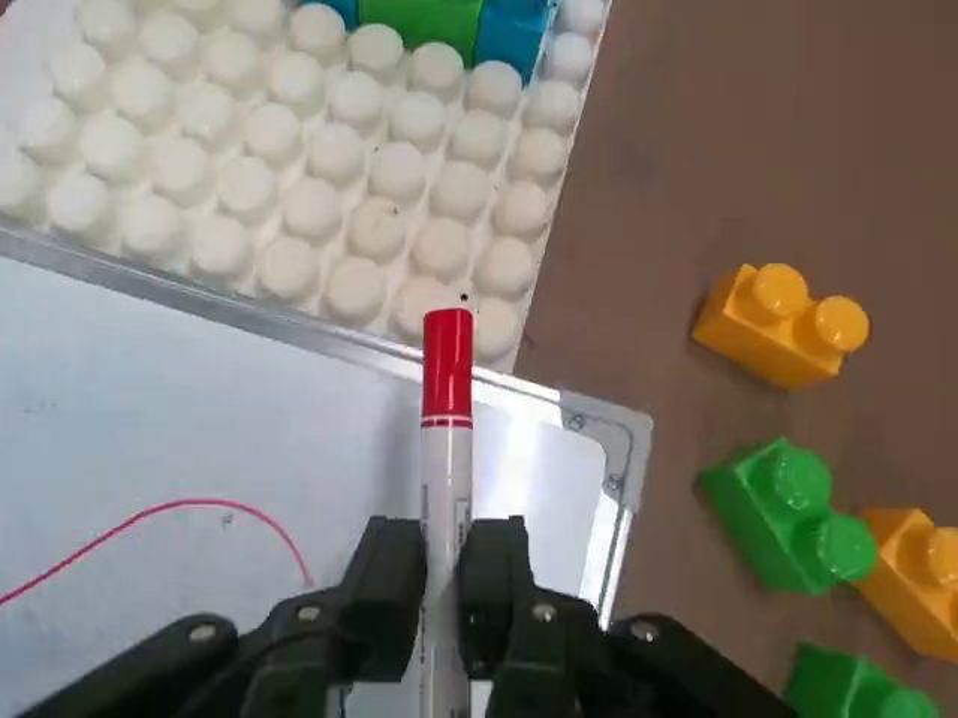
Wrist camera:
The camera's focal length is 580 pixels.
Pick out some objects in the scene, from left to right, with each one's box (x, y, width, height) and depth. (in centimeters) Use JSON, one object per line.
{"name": "white building block baseplate", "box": [0, 0, 608, 371], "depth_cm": 26.8}
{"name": "whiteboard", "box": [0, 259, 606, 458], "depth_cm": 24.1}
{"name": "blue toy block", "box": [475, 0, 76, 82], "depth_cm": 27.9}
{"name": "orange toy block", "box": [693, 263, 177, 126], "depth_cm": 26.8}
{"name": "green toy block", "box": [699, 438, 178, 157], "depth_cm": 24.2}
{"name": "orange toy block", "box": [856, 509, 102, 152], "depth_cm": 24.8}

